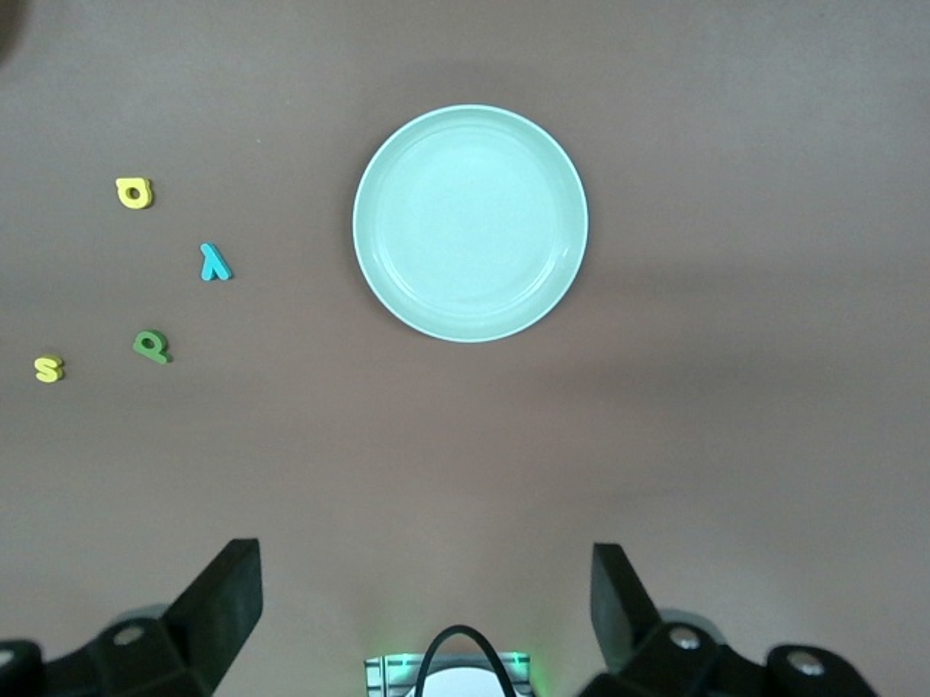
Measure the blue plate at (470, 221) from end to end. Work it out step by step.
Physical size ≈ 19.9 cm
Opposite edges: (470, 105), (470, 341)
Apparent size = 341 − 105 = 236 px
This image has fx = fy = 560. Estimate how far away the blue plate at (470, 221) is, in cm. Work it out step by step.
Distance = focal length × physical size ÷ apparent size = 560 × 19.9 ÷ 236 = 47.2 cm
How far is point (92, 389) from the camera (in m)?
0.54
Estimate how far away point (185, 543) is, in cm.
60.1
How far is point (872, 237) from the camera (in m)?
0.52
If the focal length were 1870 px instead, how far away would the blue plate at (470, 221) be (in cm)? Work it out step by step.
Distance = focal length × physical size ÷ apparent size = 1870 × 19.9 ÷ 236 = 157.7 cm
